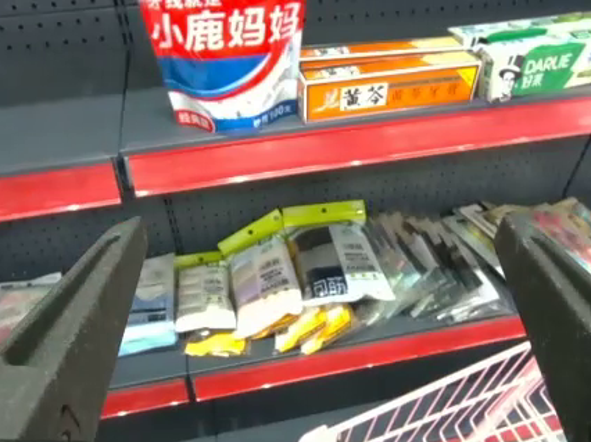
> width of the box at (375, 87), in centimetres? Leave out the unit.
4.8
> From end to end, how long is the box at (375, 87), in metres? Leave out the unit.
0.190
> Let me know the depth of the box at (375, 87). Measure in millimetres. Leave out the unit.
451
